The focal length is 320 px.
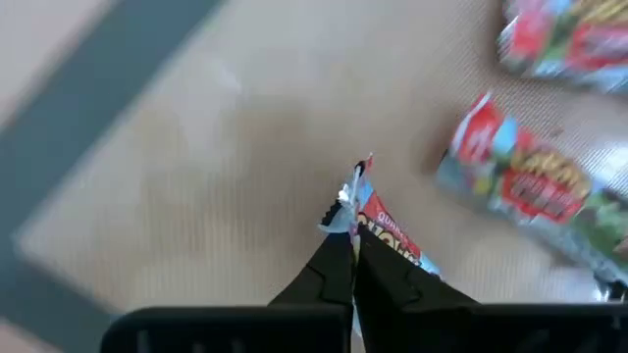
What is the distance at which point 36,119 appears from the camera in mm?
110

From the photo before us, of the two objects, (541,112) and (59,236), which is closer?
(59,236)

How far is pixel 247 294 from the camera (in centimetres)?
13.5

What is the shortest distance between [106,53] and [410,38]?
0.12m

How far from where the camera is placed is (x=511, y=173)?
0.12 metres

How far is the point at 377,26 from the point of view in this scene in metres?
0.13

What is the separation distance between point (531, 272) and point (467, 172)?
77 millimetres

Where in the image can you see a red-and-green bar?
[388,235]

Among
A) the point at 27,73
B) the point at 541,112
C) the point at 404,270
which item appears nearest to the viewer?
the point at 404,270

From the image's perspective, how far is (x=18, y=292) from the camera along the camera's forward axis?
0.12 m

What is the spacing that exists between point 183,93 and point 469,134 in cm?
10.8

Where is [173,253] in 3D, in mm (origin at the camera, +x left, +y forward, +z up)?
(57, 126, -30)

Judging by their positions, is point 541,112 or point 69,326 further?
point 541,112

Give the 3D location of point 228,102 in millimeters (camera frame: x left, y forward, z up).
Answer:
(34, 122, 30)

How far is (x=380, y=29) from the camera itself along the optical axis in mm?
128

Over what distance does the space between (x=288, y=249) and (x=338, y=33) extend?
90 mm

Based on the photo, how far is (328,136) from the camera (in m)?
0.13

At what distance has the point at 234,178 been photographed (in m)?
0.13
